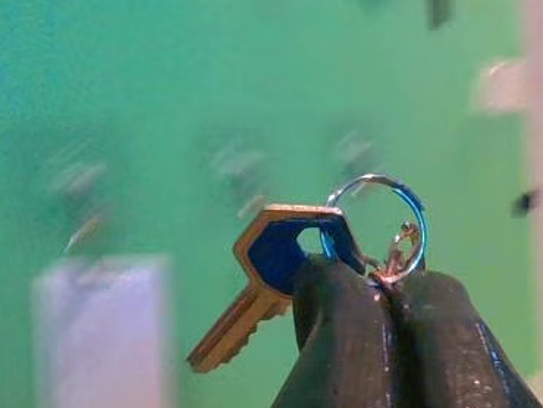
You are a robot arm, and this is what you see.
- Between the point at <69, 311> and the point at <311, 288>, what's the distance (millimeters)?
- Approximately 134 mm.
- Quick one: the point at <19, 27> nearer the lens than the point at <326, 328>?
- No.
- Is the point at <12, 106> out past 330 mm from the camera?
- No.
- How much deeper does the point at <66, 226> sit in the image than the point at <311, 288> (millimeters)?
- Approximately 113 mm.
- Say how far the point at <19, 27> is from the point at <12, 106>. I need it in millimeters.
- Approximately 25 mm.
- In this picture, how far from the camera is the point at <69, 311> (millimeters)?
- Approximately 202 mm.
